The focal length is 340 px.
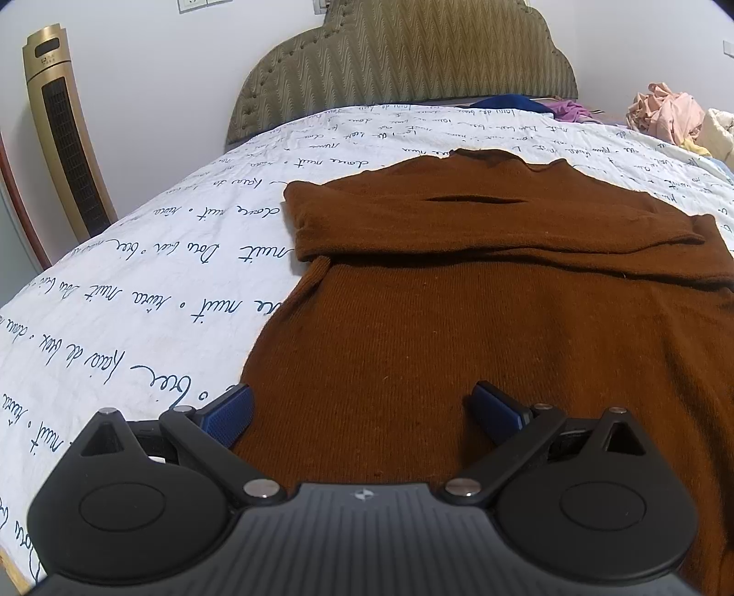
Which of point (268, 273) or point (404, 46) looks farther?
point (404, 46)

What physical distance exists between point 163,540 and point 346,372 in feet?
0.395

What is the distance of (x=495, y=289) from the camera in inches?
7.73

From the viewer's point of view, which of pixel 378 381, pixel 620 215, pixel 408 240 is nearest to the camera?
pixel 378 381

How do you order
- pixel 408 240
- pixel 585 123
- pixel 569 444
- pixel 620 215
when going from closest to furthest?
pixel 569 444
pixel 408 240
pixel 620 215
pixel 585 123

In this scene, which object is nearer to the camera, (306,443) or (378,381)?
(306,443)

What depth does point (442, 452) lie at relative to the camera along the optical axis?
122 mm

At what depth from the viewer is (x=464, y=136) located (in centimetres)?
51.2

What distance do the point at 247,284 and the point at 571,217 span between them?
270 millimetres

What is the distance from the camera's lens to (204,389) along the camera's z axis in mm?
160

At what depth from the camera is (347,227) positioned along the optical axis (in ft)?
0.758

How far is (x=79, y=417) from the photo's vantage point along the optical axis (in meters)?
0.139

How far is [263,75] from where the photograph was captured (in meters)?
0.854

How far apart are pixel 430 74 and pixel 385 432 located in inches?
55.08

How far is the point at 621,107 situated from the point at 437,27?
1.408 meters

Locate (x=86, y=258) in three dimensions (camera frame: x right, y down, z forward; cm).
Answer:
(-28.7, -4.7, 26.9)

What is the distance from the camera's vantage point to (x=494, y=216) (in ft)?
0.832

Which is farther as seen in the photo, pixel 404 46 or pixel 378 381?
pixel 404 46

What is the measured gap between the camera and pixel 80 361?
17.5 centimetres

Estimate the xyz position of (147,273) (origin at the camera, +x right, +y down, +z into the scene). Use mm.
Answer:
(-183, -26, 251)

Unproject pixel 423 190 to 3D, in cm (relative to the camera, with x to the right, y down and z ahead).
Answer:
(5.8, -10.9, 31.2)

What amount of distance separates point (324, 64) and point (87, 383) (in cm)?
112.5

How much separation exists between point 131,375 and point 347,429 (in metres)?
0.136
